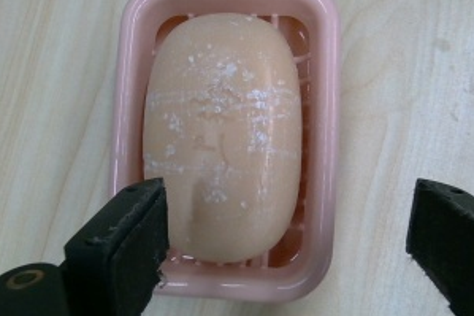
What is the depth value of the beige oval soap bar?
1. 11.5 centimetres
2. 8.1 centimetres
1. 11.5 centimetres
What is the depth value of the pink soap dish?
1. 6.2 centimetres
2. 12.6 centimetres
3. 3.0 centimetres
2. 12.6 centimetres
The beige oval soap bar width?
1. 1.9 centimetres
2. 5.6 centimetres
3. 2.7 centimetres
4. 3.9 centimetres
2. 5.6 centimetres
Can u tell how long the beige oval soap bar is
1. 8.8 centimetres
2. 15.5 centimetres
1. 8.8 centimetres
